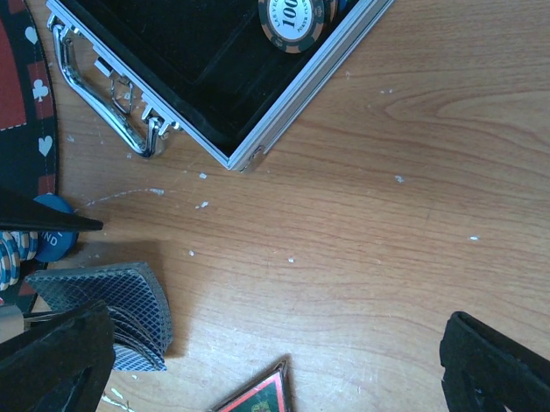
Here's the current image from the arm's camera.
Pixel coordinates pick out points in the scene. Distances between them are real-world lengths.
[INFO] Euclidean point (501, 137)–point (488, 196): 1.2 inches
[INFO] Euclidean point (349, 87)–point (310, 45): 1.3 inches
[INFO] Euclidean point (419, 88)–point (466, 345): 5.5 inches
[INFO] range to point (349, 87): 7.5 inches
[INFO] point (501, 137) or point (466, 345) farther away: Point (501, 137)
